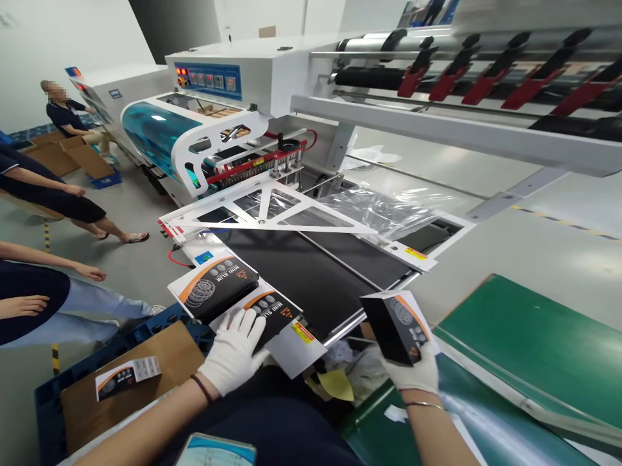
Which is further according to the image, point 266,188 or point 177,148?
point 266,188

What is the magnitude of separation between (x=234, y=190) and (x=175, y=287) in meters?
0.656

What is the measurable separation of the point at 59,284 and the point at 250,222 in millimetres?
868

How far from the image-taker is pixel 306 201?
879 millimetres

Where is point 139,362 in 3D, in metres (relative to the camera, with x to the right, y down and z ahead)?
(-0.836, 0.881, 0.815)

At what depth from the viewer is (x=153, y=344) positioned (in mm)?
982

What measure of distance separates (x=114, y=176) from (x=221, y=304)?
310.9 centimetres

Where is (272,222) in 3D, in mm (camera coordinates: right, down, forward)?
(-149, -52, 796)

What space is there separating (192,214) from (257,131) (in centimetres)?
54.7

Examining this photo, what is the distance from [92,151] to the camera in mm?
1683

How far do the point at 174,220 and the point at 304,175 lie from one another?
1047mm

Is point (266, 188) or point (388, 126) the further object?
point (266, 188)

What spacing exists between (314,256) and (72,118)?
356.0cm

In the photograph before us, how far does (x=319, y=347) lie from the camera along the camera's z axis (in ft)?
2.041

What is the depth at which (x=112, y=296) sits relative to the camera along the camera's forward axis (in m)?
0.845

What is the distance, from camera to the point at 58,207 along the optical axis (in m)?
0.972

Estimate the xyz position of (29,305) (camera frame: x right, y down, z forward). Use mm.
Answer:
(-850, 310, 383)

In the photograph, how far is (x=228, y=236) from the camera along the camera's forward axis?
0.815 metres

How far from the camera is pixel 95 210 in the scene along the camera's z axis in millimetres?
1123

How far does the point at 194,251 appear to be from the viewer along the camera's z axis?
0.752 m
